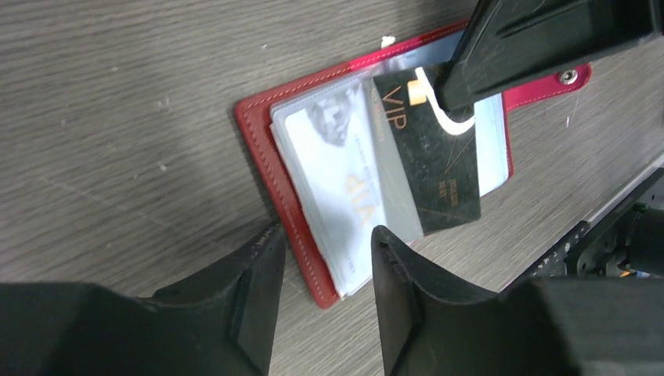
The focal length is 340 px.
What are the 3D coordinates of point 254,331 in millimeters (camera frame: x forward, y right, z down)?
(93, -22, 39)

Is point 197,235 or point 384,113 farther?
point 384,113

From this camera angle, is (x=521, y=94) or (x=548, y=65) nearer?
(x=548, y=65)

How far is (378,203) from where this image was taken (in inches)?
6.57

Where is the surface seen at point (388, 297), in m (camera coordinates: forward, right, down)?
(0.104, 0.017, 0.033)

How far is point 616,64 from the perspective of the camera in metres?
0.284

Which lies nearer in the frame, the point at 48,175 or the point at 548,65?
the point at 48,175

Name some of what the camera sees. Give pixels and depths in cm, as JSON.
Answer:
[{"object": "white credit card", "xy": [337, 180], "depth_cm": 15.5}, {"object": "black credit card", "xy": [434, 172], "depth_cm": 17.1}]

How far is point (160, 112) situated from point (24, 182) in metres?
0.046

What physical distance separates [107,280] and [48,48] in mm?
78

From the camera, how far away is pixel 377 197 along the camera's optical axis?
6.53 inches

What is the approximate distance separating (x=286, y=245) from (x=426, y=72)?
10.3 cm

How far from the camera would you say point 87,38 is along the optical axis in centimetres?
10.7

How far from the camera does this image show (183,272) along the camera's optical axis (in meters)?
0.134

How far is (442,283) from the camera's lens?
80 millimetres

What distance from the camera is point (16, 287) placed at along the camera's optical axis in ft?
0.113

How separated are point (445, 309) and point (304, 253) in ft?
0.350

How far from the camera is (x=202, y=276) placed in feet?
0.283
